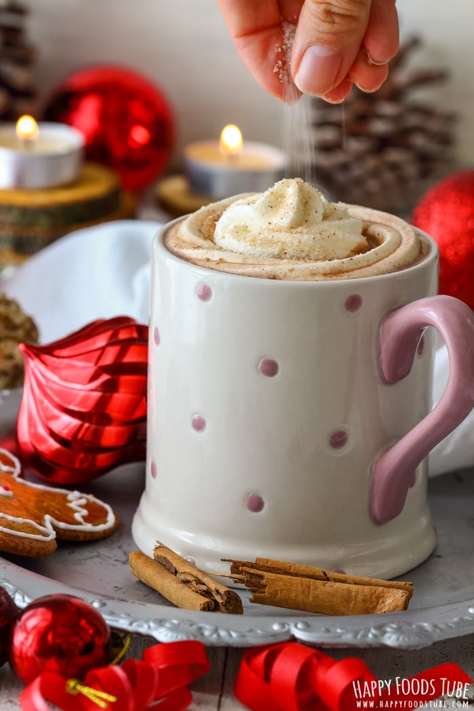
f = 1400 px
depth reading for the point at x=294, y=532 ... 11 inches
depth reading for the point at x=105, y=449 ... 13 inches
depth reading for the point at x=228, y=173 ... 21 inches
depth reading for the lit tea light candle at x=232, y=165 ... 22 inches
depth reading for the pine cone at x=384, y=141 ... 23 inches
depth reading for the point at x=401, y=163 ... 23 inches
